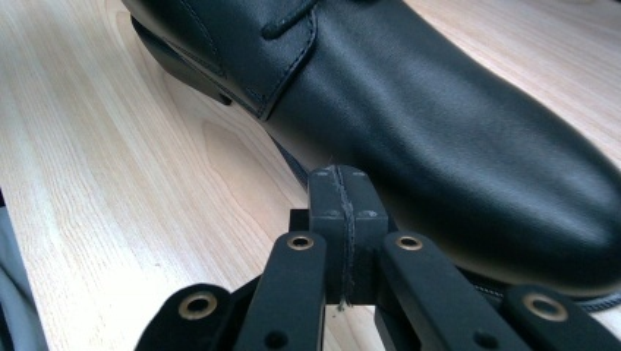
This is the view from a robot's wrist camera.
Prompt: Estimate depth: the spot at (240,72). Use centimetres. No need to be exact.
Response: about 13 cm

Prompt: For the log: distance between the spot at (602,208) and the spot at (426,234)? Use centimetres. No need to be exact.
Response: about 4 cm

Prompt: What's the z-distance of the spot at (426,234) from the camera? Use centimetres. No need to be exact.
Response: about 9 cm

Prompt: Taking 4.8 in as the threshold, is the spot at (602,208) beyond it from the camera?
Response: no

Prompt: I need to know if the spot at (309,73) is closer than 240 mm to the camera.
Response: yes

